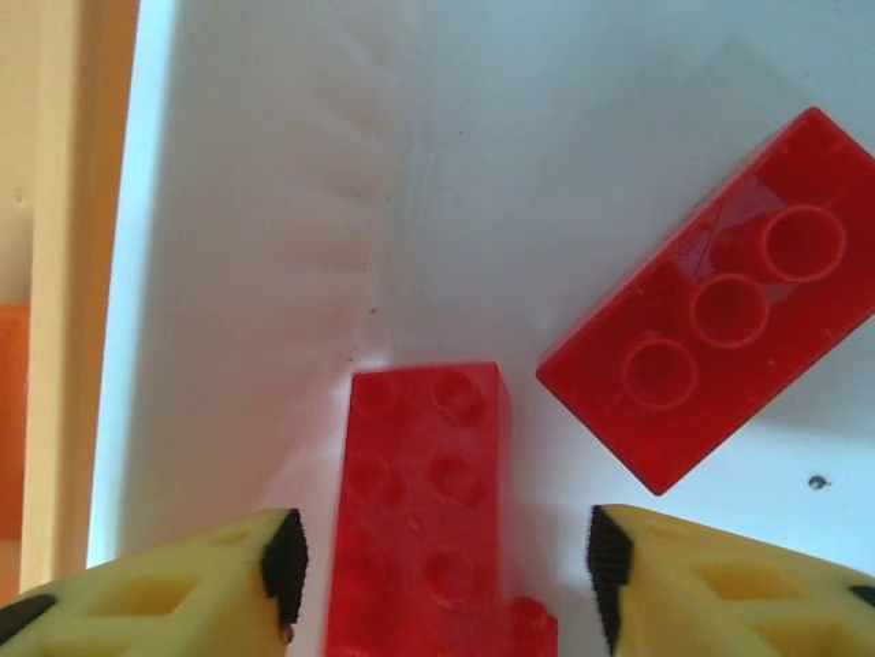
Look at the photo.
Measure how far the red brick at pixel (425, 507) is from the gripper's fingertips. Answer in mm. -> 6 millimeters
